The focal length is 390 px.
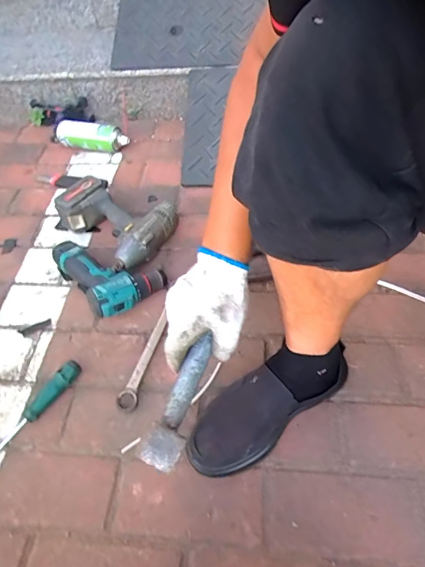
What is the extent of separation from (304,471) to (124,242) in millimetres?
487

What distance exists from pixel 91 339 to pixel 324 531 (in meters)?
0.45

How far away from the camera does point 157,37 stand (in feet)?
3.21

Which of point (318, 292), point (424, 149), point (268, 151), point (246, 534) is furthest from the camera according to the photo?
point (246, 534)

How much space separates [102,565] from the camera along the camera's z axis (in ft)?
1.55

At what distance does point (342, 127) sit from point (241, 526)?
1.557 feet

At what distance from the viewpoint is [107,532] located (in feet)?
1.62

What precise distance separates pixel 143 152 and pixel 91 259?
0.41m

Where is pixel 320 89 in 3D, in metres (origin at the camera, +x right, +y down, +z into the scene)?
(0.063, -0.113, 0.225)

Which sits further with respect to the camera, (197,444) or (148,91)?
(148,91)

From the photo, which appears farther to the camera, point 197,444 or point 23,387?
point 23,387

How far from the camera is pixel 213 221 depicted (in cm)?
44.6

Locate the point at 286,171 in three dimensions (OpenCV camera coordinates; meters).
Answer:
(0.049, -0.074, 0.255)

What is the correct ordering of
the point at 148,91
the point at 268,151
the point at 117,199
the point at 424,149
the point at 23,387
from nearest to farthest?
the point at 424,149, the point at 268,151, the point at 23,387, the point at 117,199, the point at 148,91

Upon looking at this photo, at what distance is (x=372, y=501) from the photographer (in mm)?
493

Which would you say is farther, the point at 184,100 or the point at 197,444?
the point at 184,100

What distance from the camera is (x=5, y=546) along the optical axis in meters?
0.49

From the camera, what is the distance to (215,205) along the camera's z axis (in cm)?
44.9

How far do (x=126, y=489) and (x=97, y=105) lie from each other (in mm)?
962

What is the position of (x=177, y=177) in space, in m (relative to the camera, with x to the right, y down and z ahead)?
(-0.087, -0.264, 0.956)

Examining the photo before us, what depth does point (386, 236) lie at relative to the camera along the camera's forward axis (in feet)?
0.90

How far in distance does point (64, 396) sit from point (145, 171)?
0.59 metres

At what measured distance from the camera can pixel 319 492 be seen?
1.655 feet
